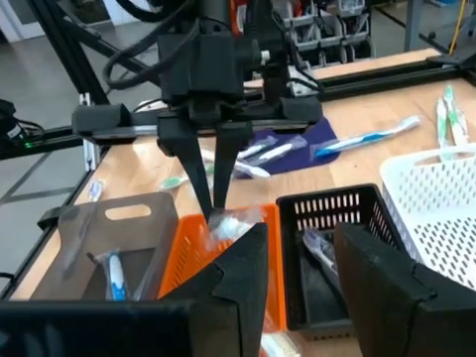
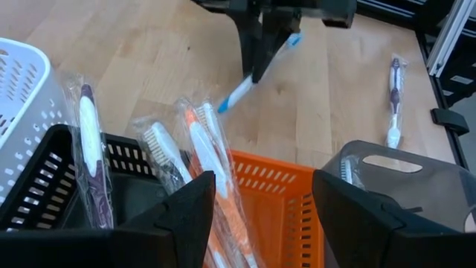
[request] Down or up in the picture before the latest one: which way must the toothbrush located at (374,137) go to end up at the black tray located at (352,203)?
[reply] down
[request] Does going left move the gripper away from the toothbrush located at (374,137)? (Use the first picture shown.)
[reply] yes
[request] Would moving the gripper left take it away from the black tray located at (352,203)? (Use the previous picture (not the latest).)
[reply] yes
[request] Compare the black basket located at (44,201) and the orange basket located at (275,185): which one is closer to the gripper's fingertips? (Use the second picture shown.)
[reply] the orange basket
